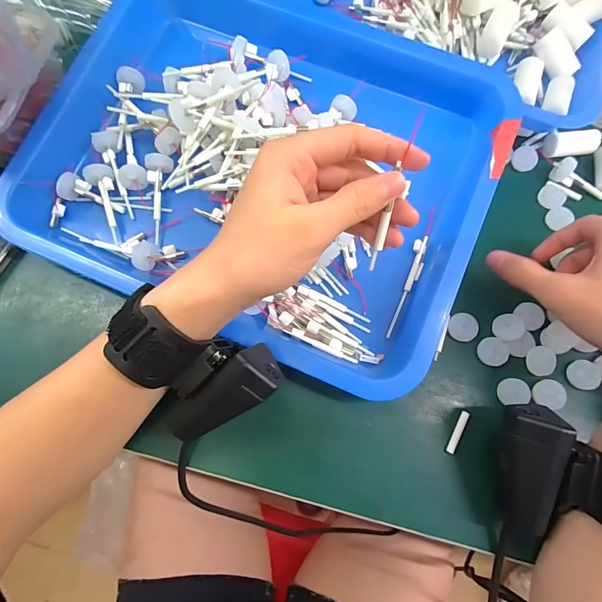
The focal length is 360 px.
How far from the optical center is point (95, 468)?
0.22 m

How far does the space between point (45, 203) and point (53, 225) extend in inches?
0.65

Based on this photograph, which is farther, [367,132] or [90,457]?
[90,457]

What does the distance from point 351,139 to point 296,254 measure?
0.07 m

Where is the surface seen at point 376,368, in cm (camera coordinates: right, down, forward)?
(5.5, 4.9, 25.5)

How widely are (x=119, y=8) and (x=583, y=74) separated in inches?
15.20

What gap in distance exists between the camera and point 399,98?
295 mm

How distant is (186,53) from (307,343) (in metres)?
0.30

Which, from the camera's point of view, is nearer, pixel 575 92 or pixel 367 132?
pixel 367 132

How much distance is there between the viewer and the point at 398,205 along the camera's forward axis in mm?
194

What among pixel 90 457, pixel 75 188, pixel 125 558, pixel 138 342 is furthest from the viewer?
pixel 125 558

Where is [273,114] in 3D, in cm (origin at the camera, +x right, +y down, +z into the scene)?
(-2.1, -14.4, 28.1)

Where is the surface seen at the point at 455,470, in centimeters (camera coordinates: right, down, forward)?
(10.7, 11.7, 23.9)

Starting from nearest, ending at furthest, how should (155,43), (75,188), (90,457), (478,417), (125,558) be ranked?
1. (90,457)
2. (478,417)
3. (75,188)
4. (155,43)
5. (125,558)

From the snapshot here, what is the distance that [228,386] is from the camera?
198 mm

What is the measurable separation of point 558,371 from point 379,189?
0.21 meters

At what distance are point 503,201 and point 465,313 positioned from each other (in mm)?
128

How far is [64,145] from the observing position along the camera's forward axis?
28.9 centimetres

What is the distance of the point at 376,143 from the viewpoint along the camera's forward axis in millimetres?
181

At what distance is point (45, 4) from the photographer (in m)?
0.35

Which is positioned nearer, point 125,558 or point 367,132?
point 367,132

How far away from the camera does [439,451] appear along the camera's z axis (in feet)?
0.80

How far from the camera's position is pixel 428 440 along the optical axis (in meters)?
0.24
